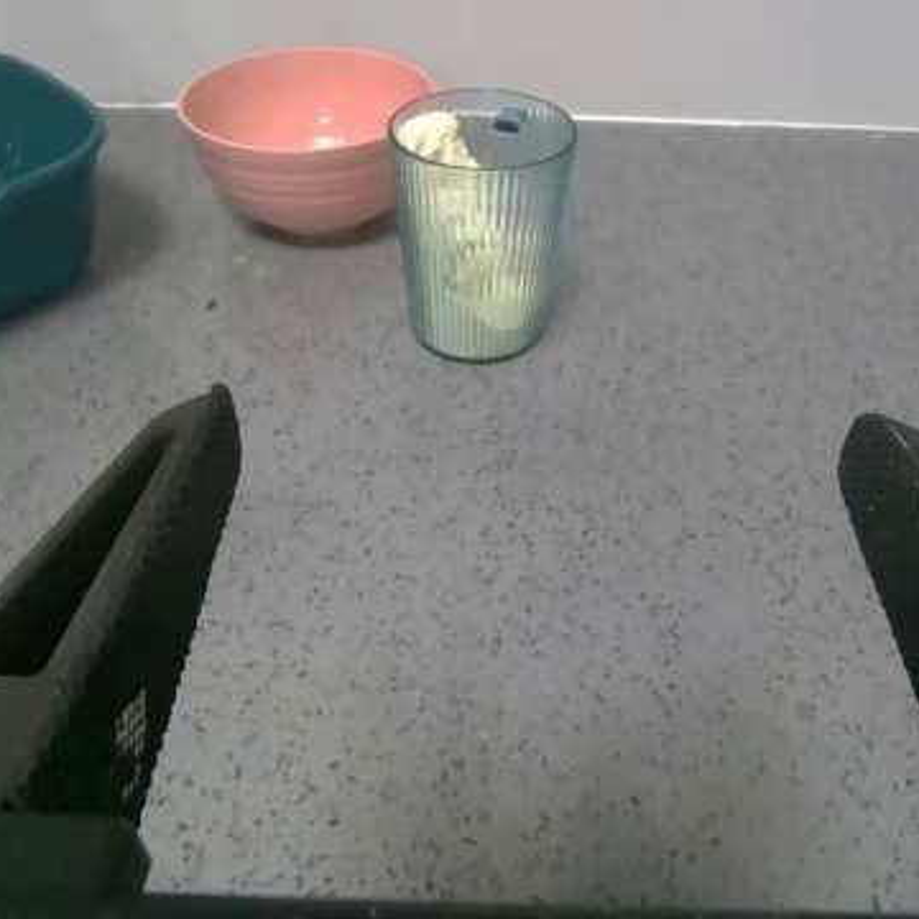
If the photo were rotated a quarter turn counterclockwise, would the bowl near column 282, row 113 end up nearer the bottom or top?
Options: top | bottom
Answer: bottom
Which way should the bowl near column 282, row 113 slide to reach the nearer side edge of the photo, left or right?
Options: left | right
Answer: left
